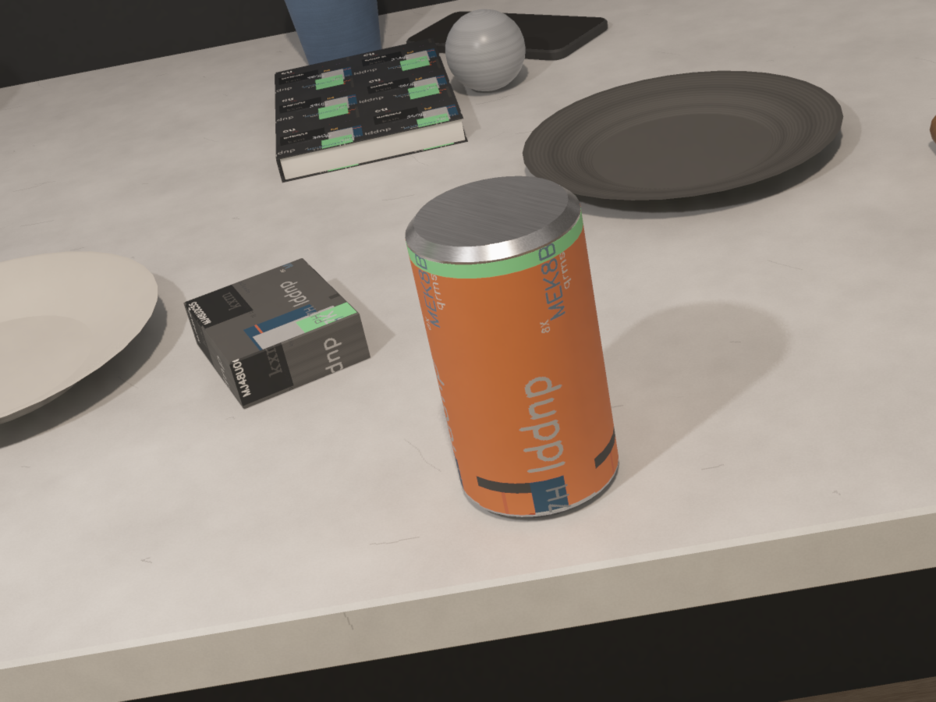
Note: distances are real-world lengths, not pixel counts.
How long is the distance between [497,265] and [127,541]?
0.703ft

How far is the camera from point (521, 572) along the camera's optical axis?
505 mm

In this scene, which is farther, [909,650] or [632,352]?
[909,650]

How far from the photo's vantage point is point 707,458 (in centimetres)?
54.4

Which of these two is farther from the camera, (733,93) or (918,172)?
(733,93)

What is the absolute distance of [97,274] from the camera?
0.77 m

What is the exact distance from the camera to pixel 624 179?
2.560 feet

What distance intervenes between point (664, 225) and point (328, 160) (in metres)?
0.26

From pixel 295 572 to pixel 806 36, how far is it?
597 millimetres

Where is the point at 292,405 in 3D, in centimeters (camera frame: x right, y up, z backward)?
(-8.3, -2.6, -63.8)

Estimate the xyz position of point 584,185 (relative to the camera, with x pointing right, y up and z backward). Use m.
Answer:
(0.066, 0.094, -0.762)

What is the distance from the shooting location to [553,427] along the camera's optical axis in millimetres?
506

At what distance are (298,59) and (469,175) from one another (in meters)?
0.33

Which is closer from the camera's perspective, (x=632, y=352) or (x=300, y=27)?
(x=632, y=352)

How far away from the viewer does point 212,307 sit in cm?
68.2

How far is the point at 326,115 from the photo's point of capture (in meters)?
0.93

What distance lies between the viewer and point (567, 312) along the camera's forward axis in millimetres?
488
